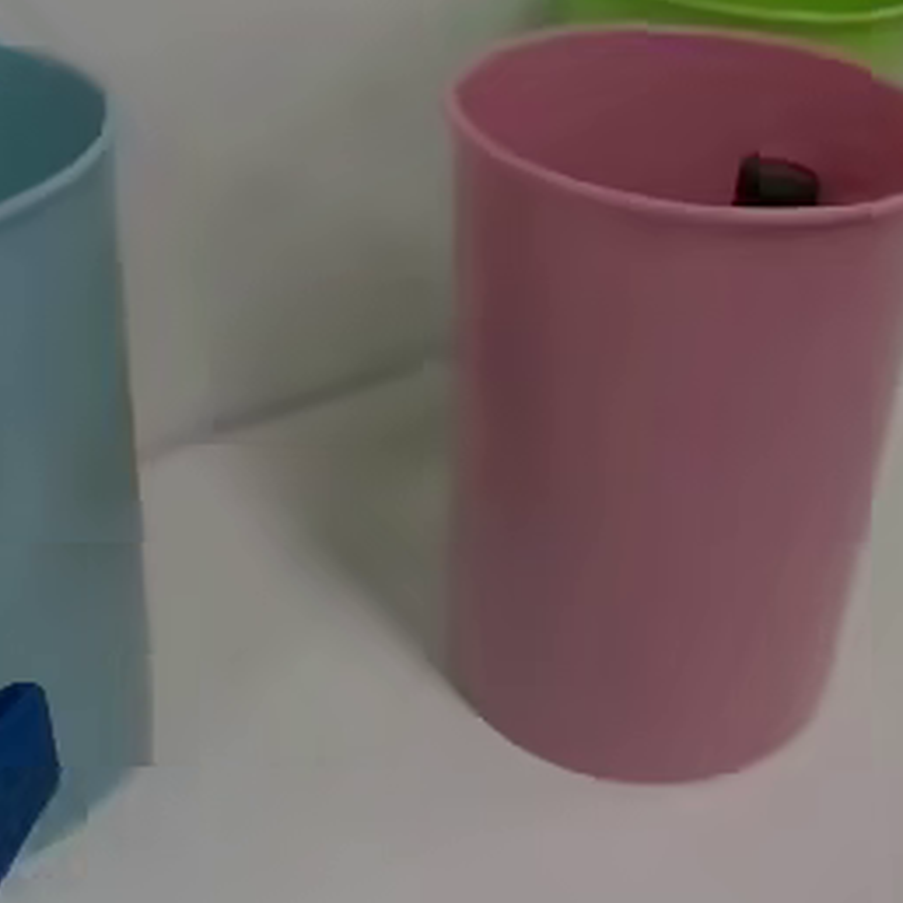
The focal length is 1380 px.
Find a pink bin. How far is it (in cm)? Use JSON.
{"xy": [670, 453], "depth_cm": 40.7}
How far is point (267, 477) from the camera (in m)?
0.612
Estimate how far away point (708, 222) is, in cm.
36.2
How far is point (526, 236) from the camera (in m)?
0.388
